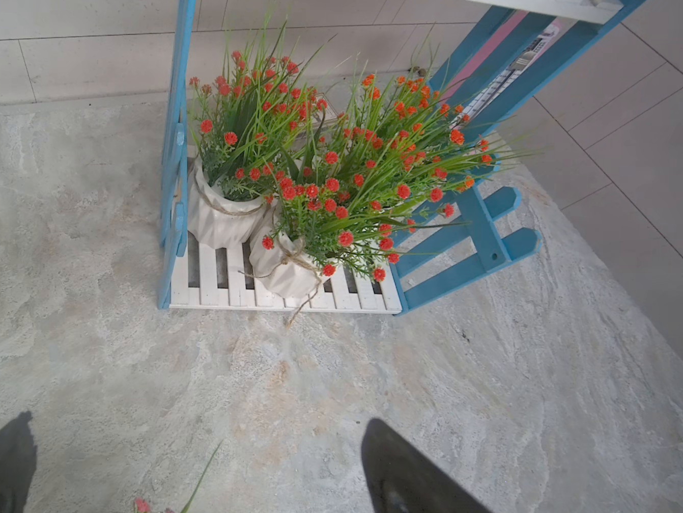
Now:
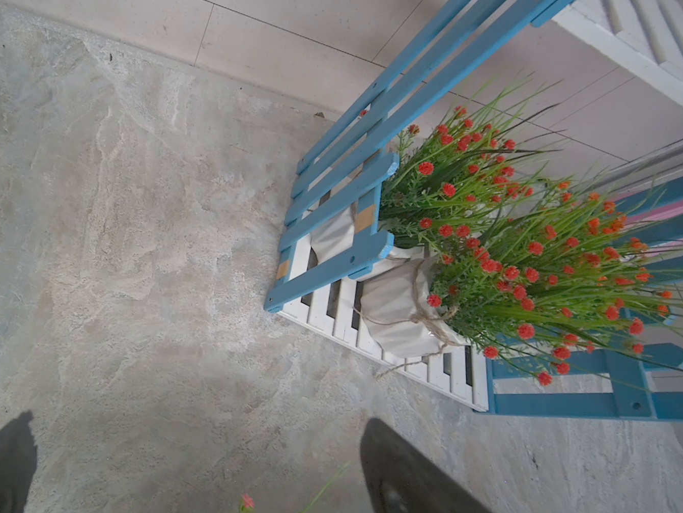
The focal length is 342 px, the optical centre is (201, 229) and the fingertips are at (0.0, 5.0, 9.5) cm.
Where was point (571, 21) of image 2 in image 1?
out of view
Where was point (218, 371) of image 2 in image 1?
[124, 388]
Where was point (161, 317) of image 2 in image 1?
[51, 362]
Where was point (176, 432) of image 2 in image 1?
[93, 467]
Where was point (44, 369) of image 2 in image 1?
out of view
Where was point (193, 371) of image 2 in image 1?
[97, 400]
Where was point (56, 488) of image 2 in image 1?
out of view
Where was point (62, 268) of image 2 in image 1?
out of view
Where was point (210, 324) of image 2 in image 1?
[106, 346]
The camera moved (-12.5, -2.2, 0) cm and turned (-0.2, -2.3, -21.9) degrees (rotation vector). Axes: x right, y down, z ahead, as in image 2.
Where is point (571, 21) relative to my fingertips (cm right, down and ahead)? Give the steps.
Match in image 1: out of view, so can't triangulate
Estimated depth ≈ 18.4 cm
Right of the camera ≈ 20.0 cm
Down from the camera ≈ -10.6 cm
Offset = (right, down, depth) − fingertips = (20.0, -10.6, 18.4) − (0.0, 5.0, 9.5) = (20.0, -15.6, 8.9) cm
Between the fingers? no
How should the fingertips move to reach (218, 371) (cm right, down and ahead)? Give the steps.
Match in image 1: (124, 388)
Lens distortion: small
With the camera's turn undone = (124, 388) rotated by (0.2, 2.3, 21.9) degrees = (85, 348)
Disparity in x = 85 − 218 = -133 px
Pixels from centre = 85 − 201 = -116 px
Depth = (focal length × move right − pixels from centre × move ahead) ÷ disparity = (342 × (-12.5) − (-116) × 0) ÷ (-133) = (-4275 − 0) ÷ (-133) = -4275 ÷ (-133) = 32.1 cm
Right of the camera ≈ 1.7 cm
Down from the camera ≈ 12.4 cm
Offset = (right, down, depth) − fingertips = (1.7, 12.4, 32.1) − (0.0, 5.0, 9.5) = (1.7, 7.4, 22.6) cm
Between the fingers? no
